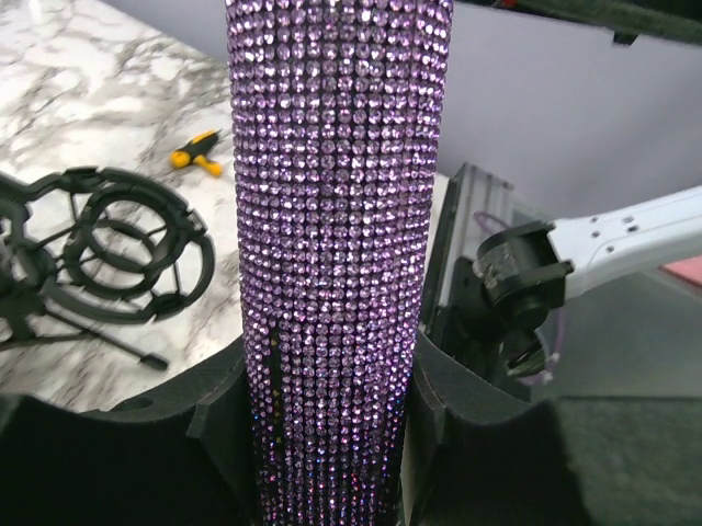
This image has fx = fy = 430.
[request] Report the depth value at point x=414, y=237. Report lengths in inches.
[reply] 3 inches
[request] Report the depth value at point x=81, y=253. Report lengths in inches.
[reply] 9 inches
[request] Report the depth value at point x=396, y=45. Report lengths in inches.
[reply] 3 inches
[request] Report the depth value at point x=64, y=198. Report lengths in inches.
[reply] 17 inches
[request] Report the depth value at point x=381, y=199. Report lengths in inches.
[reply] 3 inches
